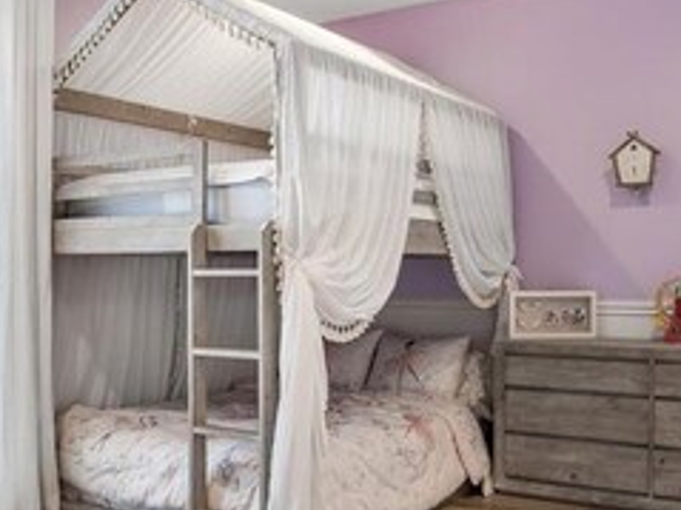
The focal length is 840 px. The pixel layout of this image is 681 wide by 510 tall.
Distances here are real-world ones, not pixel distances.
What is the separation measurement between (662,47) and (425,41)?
54.3 inches

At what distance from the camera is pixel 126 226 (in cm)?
354

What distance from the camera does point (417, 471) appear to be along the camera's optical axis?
369cm

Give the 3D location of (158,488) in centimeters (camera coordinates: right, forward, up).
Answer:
(-72, 333, -93)

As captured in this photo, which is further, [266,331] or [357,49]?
[357,49]

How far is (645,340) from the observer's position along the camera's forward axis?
416 cm

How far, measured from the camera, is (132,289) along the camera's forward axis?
13.7 feet

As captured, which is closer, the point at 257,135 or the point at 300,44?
the point at 300,44

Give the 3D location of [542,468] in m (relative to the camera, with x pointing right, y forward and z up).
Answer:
(0.98, 4.04, -1.03)

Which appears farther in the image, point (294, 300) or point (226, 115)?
point (226, 115)

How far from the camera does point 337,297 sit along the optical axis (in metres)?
3.22

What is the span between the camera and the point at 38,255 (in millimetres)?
3665

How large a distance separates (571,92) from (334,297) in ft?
7.04

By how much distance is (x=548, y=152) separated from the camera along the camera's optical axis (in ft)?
15.2

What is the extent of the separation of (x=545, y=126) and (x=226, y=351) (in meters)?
2.39

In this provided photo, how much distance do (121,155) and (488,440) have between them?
2363 millimetres

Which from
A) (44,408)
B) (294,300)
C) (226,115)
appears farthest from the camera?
(226,115)

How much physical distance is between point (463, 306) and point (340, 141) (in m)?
1.90

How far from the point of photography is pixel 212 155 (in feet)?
14.2

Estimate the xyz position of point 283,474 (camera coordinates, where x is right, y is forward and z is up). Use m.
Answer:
(-0.20, 2.98, -0.78)

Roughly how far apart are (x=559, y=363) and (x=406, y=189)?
1.16 metres

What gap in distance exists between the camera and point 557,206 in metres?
4.61

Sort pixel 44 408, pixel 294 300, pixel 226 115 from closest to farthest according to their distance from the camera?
pixel 294 300
pixel 44 408
pixel 226 115
